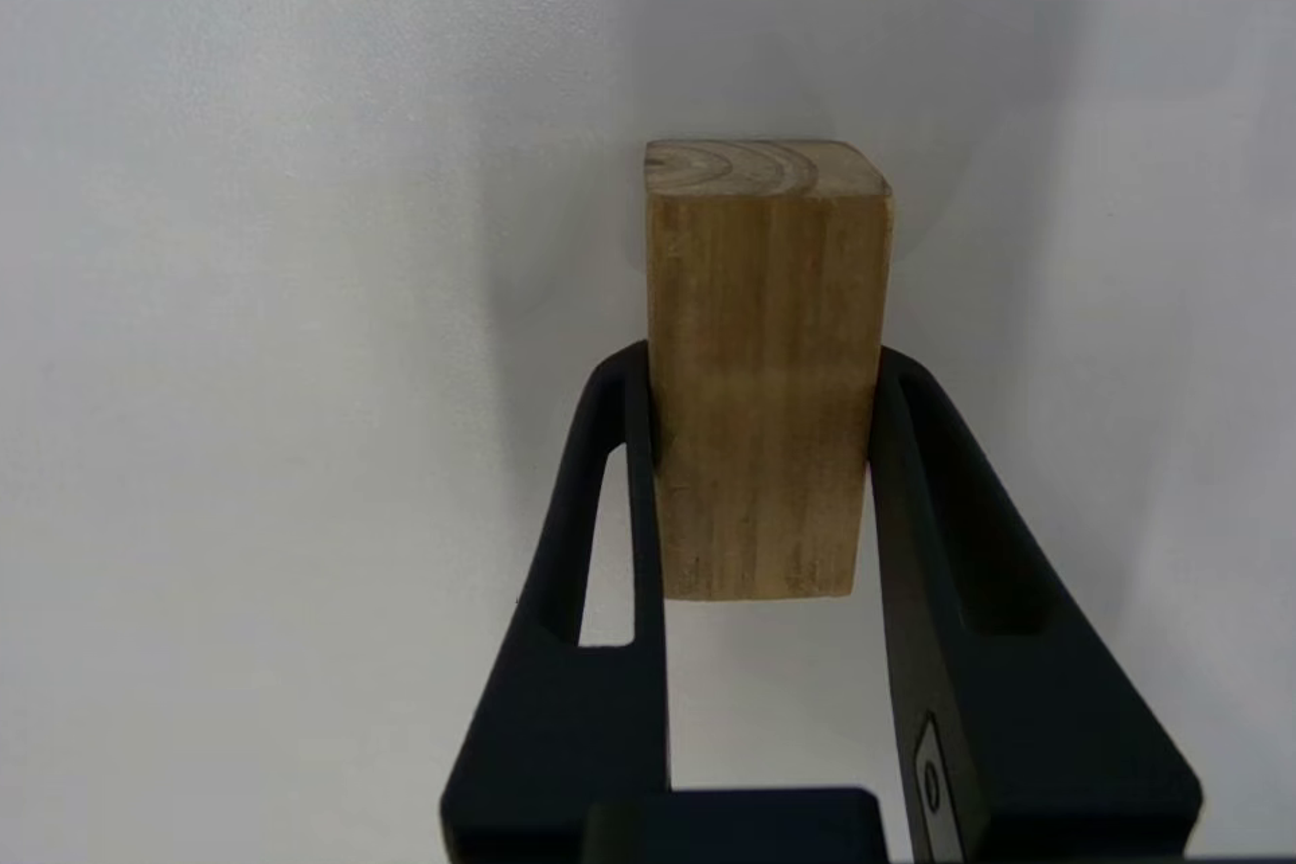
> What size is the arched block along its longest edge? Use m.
0.062 m.
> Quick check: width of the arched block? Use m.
0.028 m.
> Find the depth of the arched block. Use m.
0.104 m.
